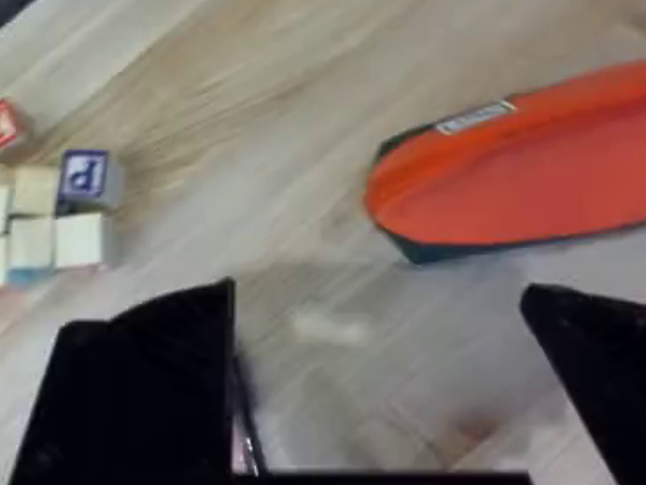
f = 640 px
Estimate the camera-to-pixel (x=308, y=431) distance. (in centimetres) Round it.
37 cm.
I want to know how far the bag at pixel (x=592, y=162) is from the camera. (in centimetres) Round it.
32 cm.
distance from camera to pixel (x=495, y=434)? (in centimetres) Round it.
36 cm.
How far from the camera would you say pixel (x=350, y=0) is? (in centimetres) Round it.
41 cm.
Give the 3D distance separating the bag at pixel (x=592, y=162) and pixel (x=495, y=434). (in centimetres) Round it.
15 cm.
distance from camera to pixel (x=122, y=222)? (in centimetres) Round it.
40 cm.
